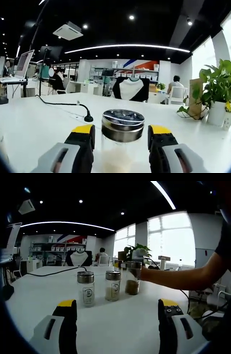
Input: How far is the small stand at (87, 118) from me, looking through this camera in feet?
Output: 1.0 feet.
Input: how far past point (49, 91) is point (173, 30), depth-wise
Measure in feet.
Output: 1.3 feet.
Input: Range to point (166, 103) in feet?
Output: 6.7 feet.
